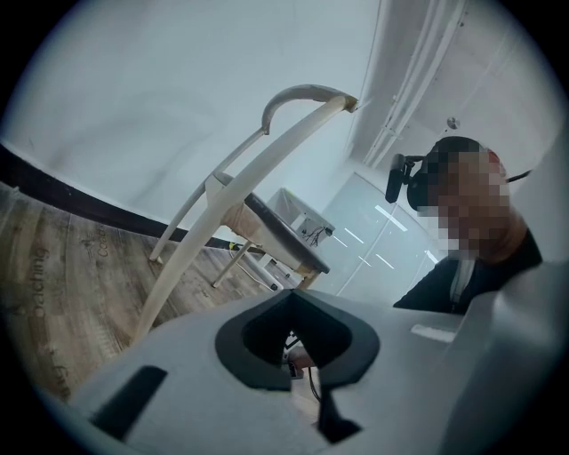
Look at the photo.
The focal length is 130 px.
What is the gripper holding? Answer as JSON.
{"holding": null}
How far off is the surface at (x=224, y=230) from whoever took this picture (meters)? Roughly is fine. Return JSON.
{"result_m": 0.9}
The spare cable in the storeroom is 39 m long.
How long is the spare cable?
39 m
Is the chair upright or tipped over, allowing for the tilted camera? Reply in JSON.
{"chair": "upright"}
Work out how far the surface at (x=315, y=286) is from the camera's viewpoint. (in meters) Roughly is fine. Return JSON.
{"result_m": 2.2}
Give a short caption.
Tilted fisheye view of a room with a person
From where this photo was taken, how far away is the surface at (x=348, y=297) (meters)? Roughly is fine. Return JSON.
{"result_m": 2.1}
